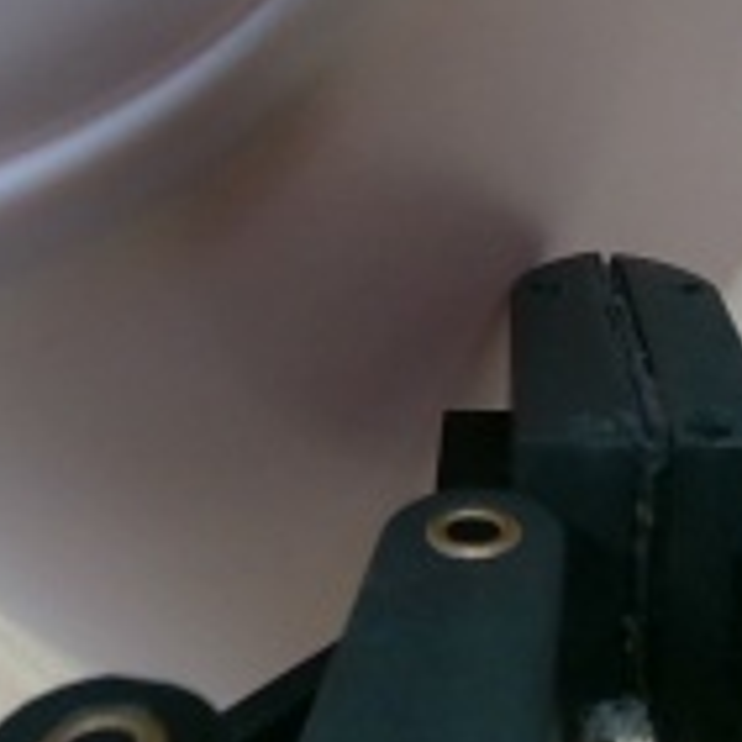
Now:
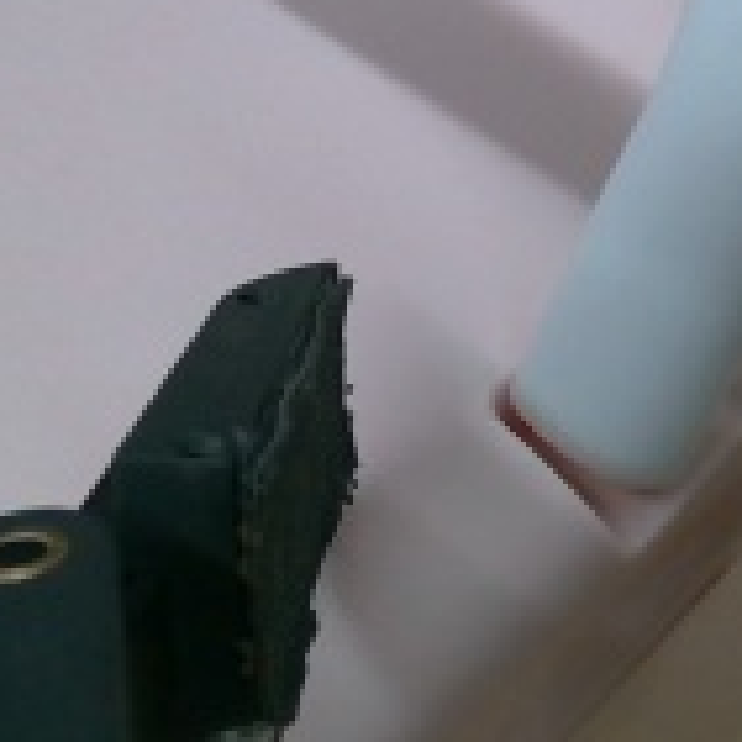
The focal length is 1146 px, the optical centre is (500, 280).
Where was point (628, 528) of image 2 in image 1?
out of view
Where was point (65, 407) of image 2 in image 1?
out of view
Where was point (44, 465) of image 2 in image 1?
out of view
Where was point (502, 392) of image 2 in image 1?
out of view
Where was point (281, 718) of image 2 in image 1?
on the gripper
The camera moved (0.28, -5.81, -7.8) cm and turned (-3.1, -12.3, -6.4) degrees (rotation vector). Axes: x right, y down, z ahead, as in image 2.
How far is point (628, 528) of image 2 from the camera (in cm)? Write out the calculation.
Match in image 1: out of view, so can't triangulate
Depth ≈ 10.0 cm
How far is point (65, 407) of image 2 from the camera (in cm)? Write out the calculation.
Match in image 1: out of view, so can't triangulate
Depth ≈ 12.2 cm
